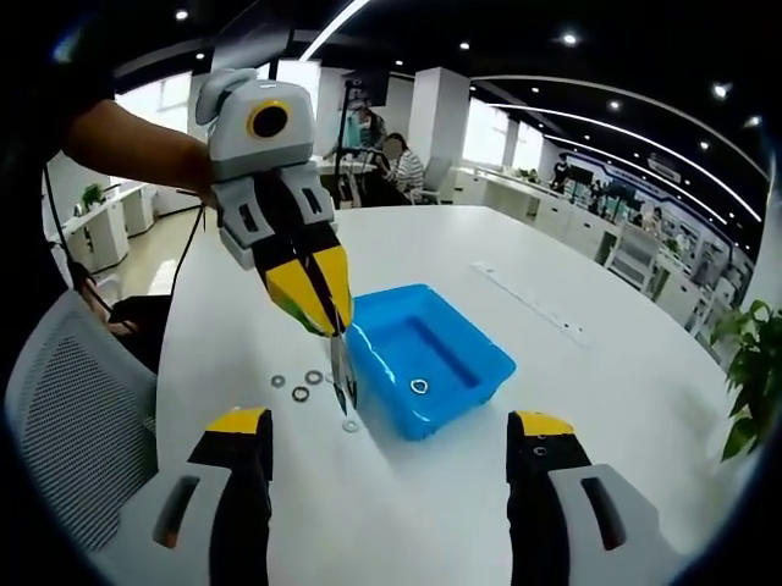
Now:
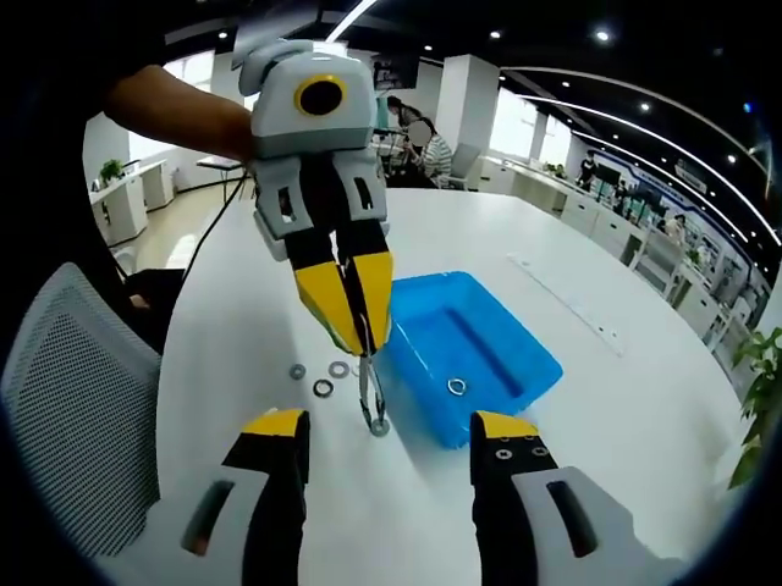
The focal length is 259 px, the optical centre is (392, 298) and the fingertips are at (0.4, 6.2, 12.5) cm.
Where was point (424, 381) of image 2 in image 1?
[389, 383]
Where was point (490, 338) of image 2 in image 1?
[449, 342]
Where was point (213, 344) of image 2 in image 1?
[204, 362]
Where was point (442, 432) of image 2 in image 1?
[406, 426]
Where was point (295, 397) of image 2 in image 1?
[275, 403]
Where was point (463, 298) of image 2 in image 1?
[424, 308]
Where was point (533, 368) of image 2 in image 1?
[488, 365]
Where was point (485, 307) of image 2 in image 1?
[443, 314]
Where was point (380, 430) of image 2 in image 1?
[352, 427]
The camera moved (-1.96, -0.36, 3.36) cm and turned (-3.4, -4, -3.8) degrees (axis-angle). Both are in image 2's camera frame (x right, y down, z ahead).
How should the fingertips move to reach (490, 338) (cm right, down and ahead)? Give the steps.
In image 1: (449, 342)
Lens distortion: too large to triangulate
Depth ≈ 26.6 cm
Right of the camera ≈ 10.7 cm
Down from the camera ≈ 4.4 cm
Offset = (right, down, depth) - fingertips = (10.7, 4.4, 26.6) - (0.4, 6.2, 12.5) = (10.3, -1.8, 14.1) cm
If I closed now, would that point be between the fingertips? no
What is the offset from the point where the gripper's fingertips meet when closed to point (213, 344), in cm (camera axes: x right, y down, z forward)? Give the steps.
In image 1: (204, 362)
Lens distortion: too large to triangulate
Depth ≈ 22.4 cm
Right of the camera ≈ -19.1 cm
Down from the camera ≈ 4.9 cm
Offset = (right, down, depth) - fingertips = (-19.1, 4.9, 22.4) - (0.4, 6.2, 12.5) = (-19.5, -1.3, 9.9) cm
If I closed now, would that point be between the fingertips? no
